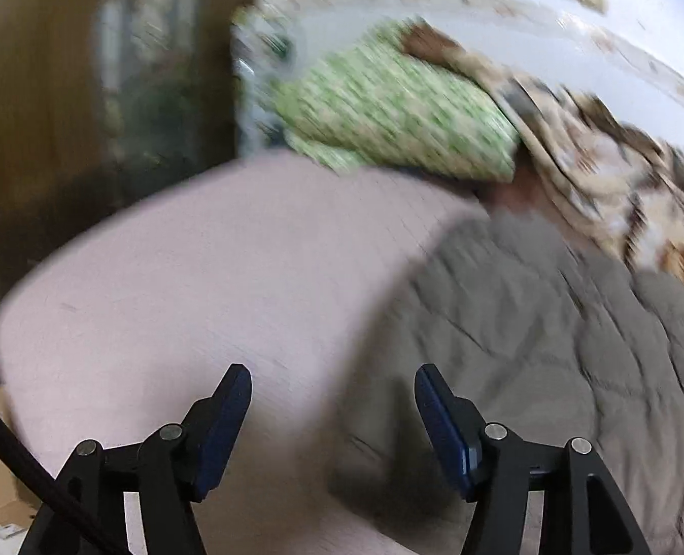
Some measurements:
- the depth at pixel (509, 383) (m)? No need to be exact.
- 0.13 meters
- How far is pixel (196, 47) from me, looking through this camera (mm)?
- 691 millimeters
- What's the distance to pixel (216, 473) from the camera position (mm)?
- 70 millimeters
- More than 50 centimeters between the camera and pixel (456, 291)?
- nope
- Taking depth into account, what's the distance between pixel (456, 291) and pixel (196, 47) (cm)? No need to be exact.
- 102 centimeters
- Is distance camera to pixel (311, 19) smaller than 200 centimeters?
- yep
